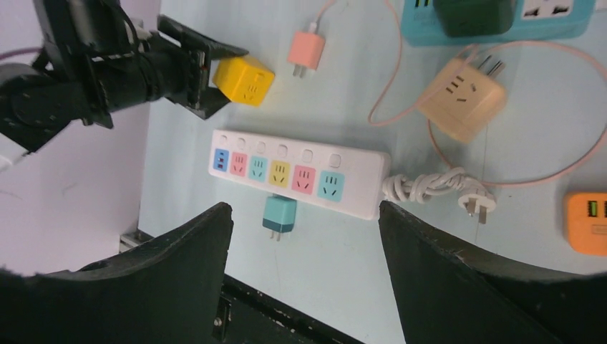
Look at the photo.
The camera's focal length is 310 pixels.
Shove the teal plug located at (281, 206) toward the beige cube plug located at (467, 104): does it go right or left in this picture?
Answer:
right
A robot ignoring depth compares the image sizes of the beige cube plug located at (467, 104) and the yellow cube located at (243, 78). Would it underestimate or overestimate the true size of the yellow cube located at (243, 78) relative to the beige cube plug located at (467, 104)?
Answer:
underestimate
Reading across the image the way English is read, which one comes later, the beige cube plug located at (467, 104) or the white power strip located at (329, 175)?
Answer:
the beige cube plug
